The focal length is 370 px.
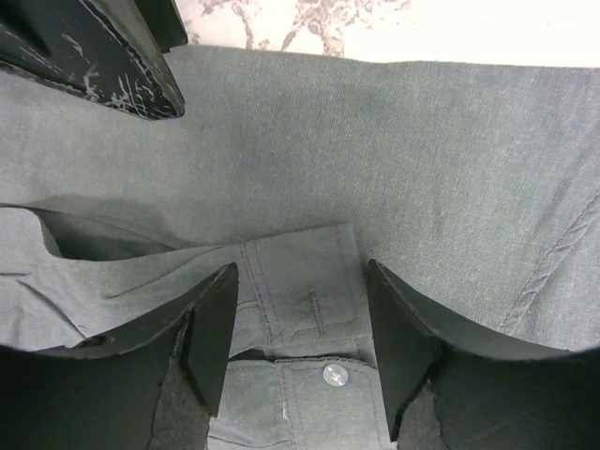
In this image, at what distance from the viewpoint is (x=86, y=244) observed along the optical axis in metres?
0.18

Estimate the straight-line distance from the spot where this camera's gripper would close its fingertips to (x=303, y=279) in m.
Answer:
0.01

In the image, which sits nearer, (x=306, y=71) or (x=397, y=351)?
(x=397, y=351)

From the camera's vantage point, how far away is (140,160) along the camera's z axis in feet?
0.54

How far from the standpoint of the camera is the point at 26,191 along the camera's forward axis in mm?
180

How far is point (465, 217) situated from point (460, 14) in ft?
0.24

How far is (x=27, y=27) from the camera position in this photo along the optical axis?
0.264ft

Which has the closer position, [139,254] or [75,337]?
[139,254]

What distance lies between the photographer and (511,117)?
0.13 m

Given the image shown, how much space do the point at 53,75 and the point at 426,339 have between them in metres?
0.11

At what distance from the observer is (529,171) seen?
0.14 m

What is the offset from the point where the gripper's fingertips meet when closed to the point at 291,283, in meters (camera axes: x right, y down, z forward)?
(-0.005, 0.007, 0.013)

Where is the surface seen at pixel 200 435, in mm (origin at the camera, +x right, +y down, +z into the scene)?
(-28, 55, 96)

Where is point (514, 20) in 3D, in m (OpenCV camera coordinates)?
(0.072, -0.071, 0.125)

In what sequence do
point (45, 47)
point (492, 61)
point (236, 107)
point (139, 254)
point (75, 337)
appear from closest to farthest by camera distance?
point (45, 47) → point (492, 61) → point (236, 107) → point (139, 254) → point (75, 337)

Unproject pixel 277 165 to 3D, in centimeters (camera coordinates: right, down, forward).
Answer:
(-1.1, -2.6, 15.4)

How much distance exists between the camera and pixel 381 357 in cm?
12.1

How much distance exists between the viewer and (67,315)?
0.637ft

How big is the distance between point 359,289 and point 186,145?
9.7cm

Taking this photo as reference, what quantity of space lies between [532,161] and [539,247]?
3.6 cm

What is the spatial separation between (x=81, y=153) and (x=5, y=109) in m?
0.04

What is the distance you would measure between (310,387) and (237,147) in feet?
0.38

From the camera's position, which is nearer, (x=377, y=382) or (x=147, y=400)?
(x=147, y=400)

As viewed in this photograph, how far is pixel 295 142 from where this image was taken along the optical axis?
0.494ft

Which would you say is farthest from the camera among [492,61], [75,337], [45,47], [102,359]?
[75,337]

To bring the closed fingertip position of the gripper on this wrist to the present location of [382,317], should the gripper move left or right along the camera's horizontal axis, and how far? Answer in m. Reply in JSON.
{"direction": "right", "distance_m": 0.027}

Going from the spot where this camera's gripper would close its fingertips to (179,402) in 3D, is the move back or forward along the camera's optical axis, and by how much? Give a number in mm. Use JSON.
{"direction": "back", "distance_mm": 69}
